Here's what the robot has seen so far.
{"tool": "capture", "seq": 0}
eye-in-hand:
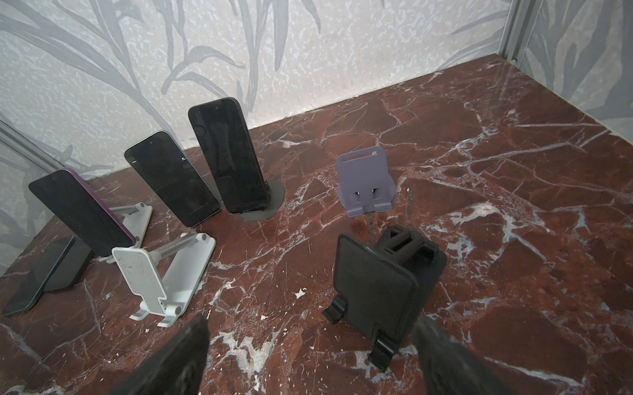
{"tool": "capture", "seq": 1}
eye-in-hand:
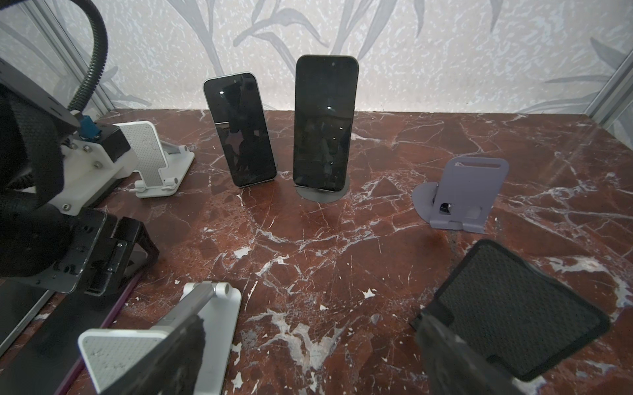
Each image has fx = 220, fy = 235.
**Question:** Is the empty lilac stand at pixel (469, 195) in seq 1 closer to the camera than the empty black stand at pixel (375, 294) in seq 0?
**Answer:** no

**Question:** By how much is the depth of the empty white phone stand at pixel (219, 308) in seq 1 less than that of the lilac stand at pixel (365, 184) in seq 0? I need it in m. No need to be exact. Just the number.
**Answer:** 0.05

